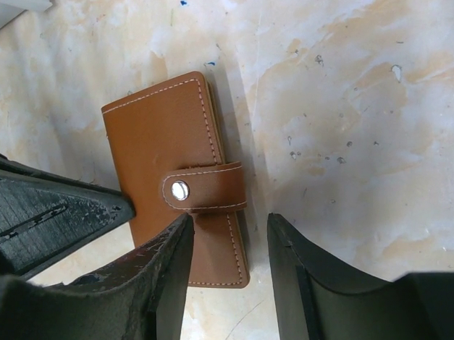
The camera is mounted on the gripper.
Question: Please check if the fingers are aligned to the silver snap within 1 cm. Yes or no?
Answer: No.

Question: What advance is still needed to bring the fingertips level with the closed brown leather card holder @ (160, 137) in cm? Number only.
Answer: 3.8

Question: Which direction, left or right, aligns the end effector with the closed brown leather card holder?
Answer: left

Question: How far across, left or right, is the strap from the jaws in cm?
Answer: left: 0.9

